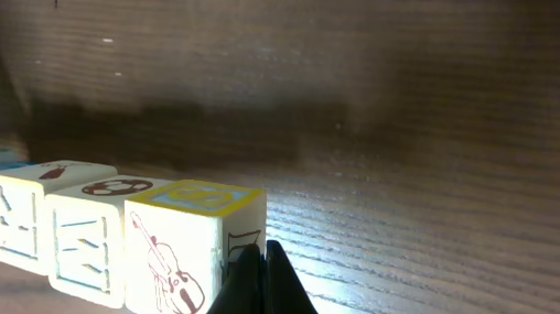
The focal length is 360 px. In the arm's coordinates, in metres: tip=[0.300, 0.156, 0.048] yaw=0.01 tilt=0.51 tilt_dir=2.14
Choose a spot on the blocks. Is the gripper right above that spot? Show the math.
Blocks: pixel (68, 234)
Where the gripper would land: (292, 224)
Gap right in the picture ≈ -0.050 m
Gap up in the picture ≈ 0.008 m (measured in the arm's xy plane; from this camera angle, the point appears below the landing spot)
Picture right, in the arm's axes = (cos(yaw), sin(yaw)) = (cos(0.01), sin(0.01)) = (1.000, 0.010)
Picture up, in the arm's axes = (-sin(yaw), cos(yaw)) = (-0.010, 1.000)
Move = gap right * picture right + gap up * picture up = -0.050 * (1.000, 0.010) + 0.008 * (-0.010, 1.000) = (-0.050, 0.007) m
Target = tip + move = (0.300, 0.156) + (-0.050, 0.007) = (0.250, 0.163) m
Length of the move = sqrt((-0.050)^2 + 0.007^2) = 0.050 m
Lined up (within 0.02 m)? 0.050 >= 0.02, so no
